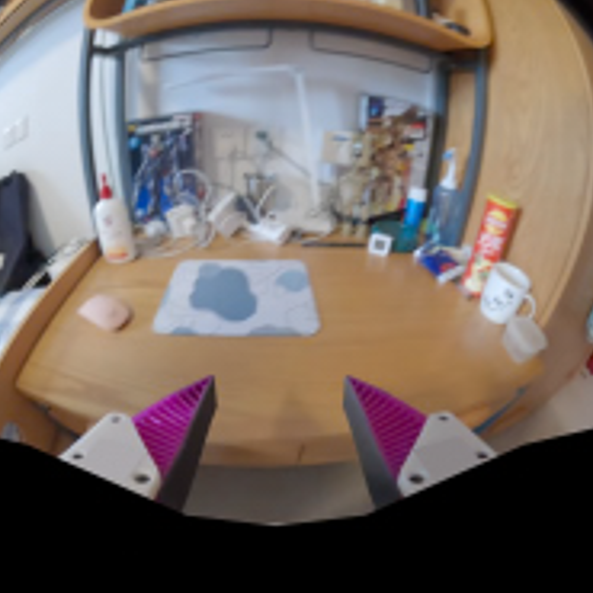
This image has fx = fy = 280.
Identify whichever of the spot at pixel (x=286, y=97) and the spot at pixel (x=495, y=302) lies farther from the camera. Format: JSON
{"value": "spot at pixel (x=286, y=97)"}
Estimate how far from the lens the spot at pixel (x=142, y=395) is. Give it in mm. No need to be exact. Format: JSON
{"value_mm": 286}
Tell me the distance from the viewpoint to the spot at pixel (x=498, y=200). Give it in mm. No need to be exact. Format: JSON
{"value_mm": 420}
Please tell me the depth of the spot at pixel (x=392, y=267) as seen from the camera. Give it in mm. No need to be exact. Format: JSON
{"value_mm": 578}
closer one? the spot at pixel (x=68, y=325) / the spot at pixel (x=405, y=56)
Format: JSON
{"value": "spot at pixel (x=68, y=325)"}
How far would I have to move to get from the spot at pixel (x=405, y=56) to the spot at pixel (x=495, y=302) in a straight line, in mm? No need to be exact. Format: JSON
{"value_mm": 709}
